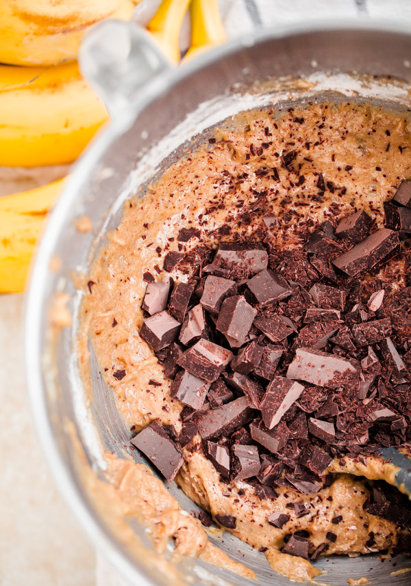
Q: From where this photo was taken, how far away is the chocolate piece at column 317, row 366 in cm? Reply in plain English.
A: 26.0cm, roughly.
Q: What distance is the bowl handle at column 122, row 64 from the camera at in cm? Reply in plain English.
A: 18.7cm.
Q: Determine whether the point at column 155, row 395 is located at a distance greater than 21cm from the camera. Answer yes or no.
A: yes
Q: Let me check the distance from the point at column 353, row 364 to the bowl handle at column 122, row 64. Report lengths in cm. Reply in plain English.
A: Close to 15.4cm.
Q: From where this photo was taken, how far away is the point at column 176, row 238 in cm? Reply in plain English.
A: I'd say 26.8cm.
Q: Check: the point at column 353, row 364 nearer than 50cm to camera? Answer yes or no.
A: yes
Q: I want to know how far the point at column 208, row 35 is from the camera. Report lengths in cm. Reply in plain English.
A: Approximately 25.8cm.
